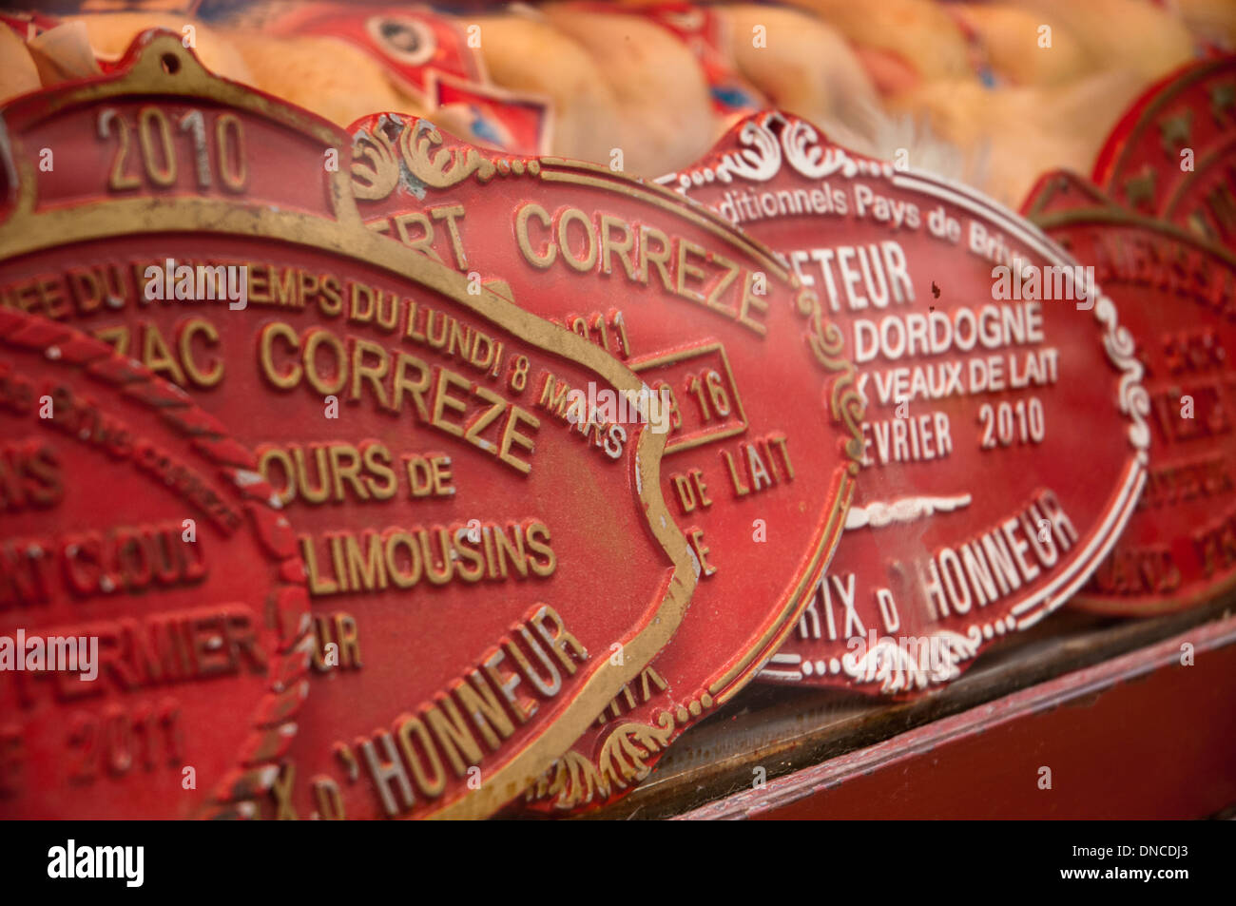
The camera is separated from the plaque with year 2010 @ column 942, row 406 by 24.3 inches.
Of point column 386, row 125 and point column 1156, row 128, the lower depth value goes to point column 386, row 125.
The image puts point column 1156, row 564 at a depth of 27.0 inches.
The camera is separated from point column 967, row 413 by 24.5 inches.
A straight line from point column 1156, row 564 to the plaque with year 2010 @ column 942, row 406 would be 5.2 inches long.
